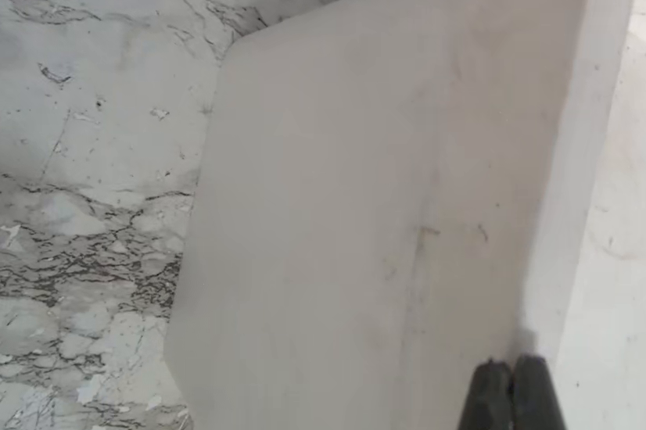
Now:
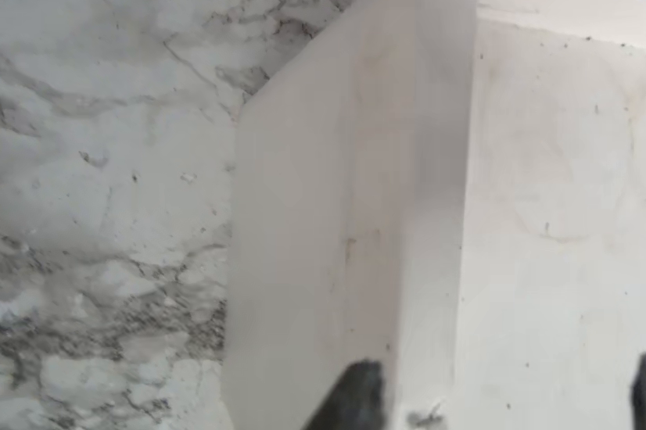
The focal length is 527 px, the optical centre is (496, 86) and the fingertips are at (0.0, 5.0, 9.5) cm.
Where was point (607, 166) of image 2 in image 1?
out of view
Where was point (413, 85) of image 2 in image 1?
[559, 75]
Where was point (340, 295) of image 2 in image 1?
[404, 286]
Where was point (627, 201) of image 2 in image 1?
out of view
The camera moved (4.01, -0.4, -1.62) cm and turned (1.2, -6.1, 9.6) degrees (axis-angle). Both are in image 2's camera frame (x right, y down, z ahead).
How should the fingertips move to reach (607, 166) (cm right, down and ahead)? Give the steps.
Match in image 1: out of view, so can't triangulate
Estimated depth ≈ 18.3 cm
Right of the camera ≈ 3.8 cm
Down from the camera ≈ 2.6 cm
Offset = (right, down, depth) − fingertips = (3.8, 2.6, 18.3) − (0.0, 5.0, 9.5) = (3.8, -2.4, 8.8) cm
Between the fingers? no
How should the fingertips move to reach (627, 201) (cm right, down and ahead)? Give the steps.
Match in image 1: out of view, so can't triangulate
Estimated depth ≈ 18.7 cm
Right of the camera ≈ 4.7 cm
Down from the camera ≈ 3.8 cm
Offset = (right, down, depth) − fingertips = (4.7, 3.8, 18.7) − (0.0, 5.0, 9.5) = (4.7, -1.2, 9.2) cm
Between the fingers? no
